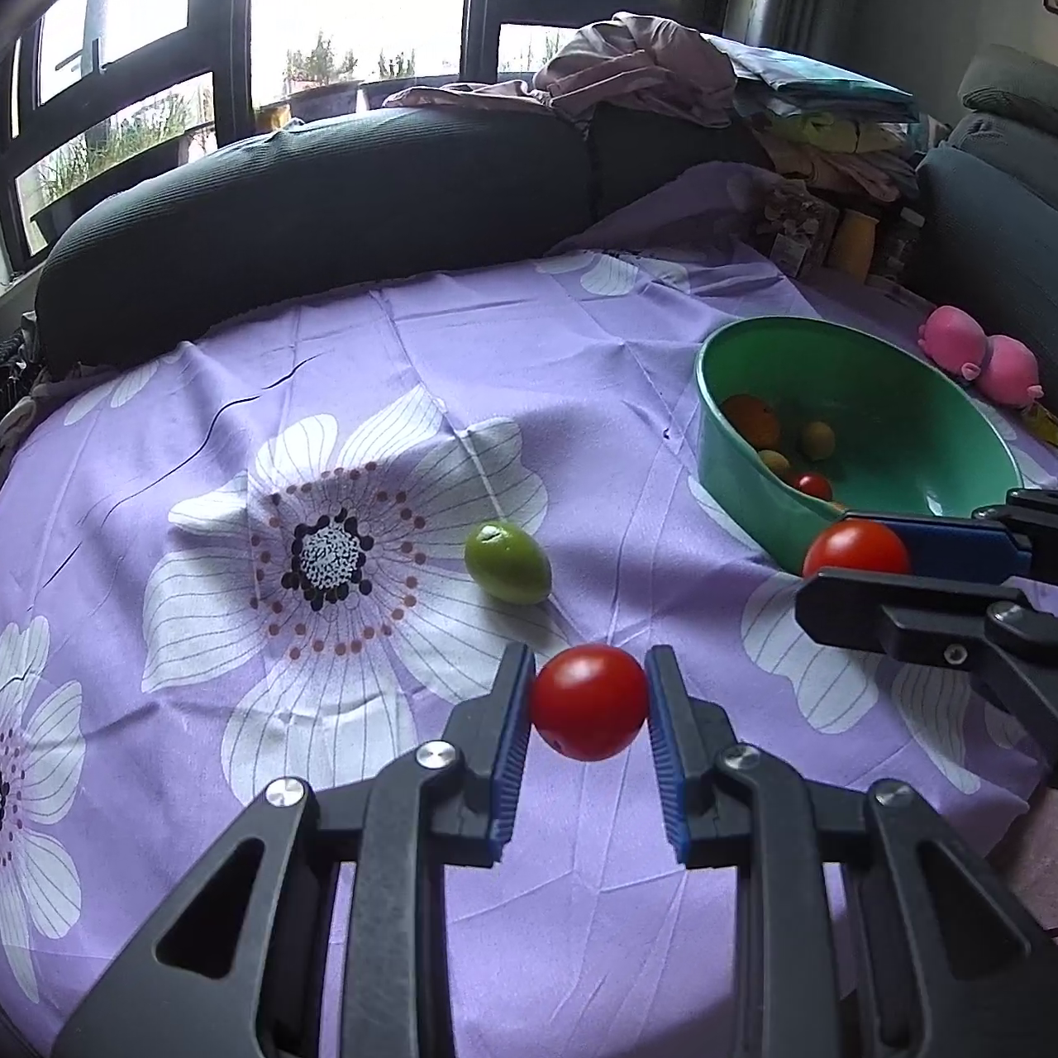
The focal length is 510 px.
What's the spatial distance between the green bowl at pixel [917, 449] and the purple cloth at pixel [219, 587]?
17.0 in

For my lab report, what is the width of the green fruit at pixel [508, 564]?
1.7 in

Estimate depth: the purple cloth at pixel [219, 587].
8.0 in

